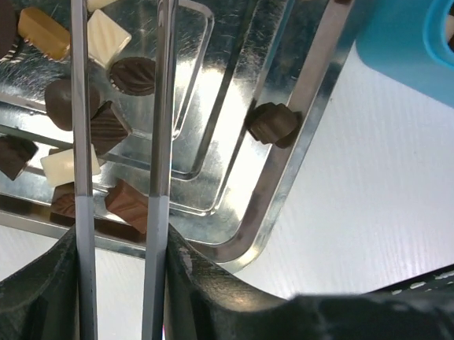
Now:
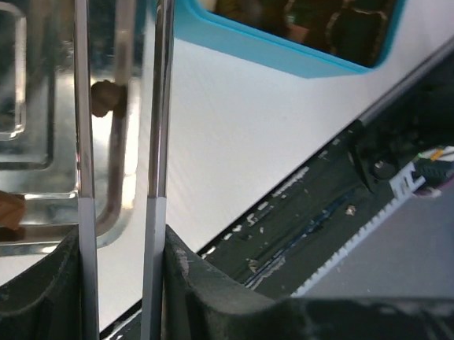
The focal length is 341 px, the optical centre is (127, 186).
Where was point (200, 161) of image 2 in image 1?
[358, 216]
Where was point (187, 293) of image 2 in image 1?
on the gripper
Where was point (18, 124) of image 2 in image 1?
[175, 130]
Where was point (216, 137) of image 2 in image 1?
[388, 194]
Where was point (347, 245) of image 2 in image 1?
out of view
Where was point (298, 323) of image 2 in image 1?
on the gripper
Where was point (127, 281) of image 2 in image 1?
hidden
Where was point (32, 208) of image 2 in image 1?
hidden
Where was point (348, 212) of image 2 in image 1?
out of view
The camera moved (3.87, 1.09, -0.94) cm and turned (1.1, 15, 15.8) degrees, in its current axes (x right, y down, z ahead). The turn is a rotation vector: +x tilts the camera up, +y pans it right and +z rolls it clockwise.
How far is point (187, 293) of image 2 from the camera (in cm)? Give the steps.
In image 1: it moves with the camera, so can't triangulate
Estimated depth ≈ 8.1 cm
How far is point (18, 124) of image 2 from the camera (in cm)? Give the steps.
In image 1: (175, 130)
Lens distortion: small
Without the rotation = (175, 130) rotated by (-1.1, -15, -15.8) degrees = (70, 138)
Shift in x = 70 - 18 = 52 px
Pixels from centre = 70 - 127 = -57 px
Depth = (focal length · move right - pixels from centre · move ahead) / shift = (341 · 3.87 - (-57) · (-0.94)) / 52 = (1319.67 - 53.58) / 52 = 1266.09 / 52 = 24.3 cm
